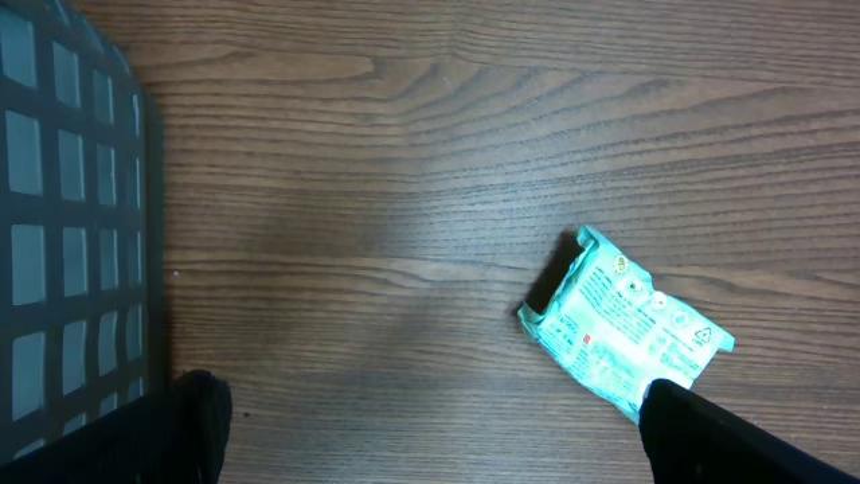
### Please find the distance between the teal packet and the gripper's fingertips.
7.5 inches.

